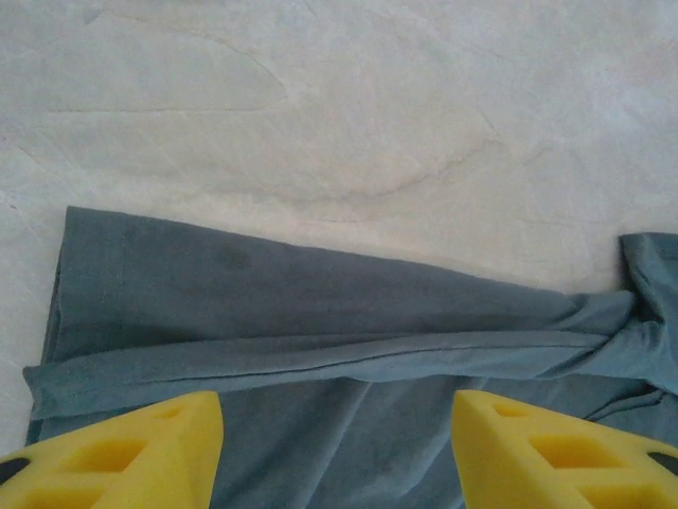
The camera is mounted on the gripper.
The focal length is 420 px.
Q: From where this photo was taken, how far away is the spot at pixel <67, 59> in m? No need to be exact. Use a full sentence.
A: Looking through the camera, the spot at pixel <67, 59> is about 0.19 meters away.
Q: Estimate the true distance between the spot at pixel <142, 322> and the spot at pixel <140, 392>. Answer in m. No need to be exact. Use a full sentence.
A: As the crow flies, the spot at pixel <142, 322> to the spot at pixel <140, 392> is 0.03 meters.
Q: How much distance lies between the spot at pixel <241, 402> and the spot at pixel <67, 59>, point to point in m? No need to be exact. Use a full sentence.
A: The real-world distance between the spot at pixel <241, 402> and the spot at pixel <67, 59> is approximately 0.18 meters.
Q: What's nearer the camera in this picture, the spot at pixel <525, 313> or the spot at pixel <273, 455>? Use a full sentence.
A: Of the two, the spot at pixel <525, 313> and the spot at pixel <273, 455>, the one nearest the camera is the spot at pixel <273, 455>.
